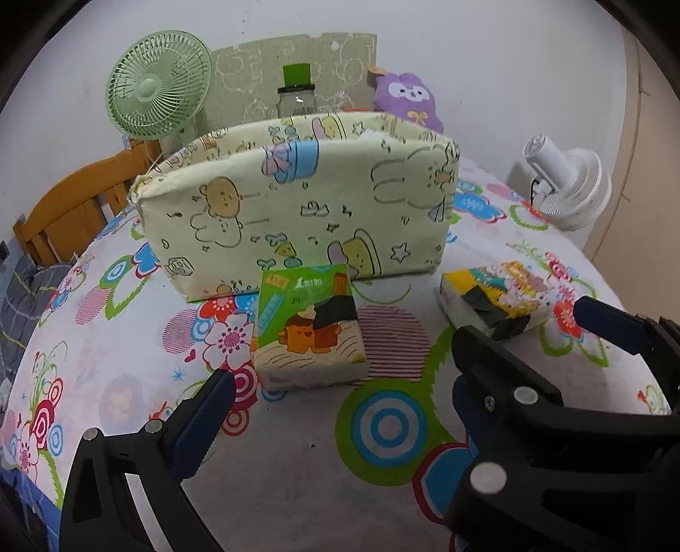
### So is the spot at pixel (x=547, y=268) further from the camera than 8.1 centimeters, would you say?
yes

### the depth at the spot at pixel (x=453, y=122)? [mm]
about 531 millimeters

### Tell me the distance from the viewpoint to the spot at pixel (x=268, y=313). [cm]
about 13.9 centimeters

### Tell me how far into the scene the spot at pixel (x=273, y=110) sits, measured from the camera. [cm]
about 48.4 centimeters

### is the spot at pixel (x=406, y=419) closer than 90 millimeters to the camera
no

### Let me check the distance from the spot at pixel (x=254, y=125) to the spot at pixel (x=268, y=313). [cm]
about 19.9 centimeters

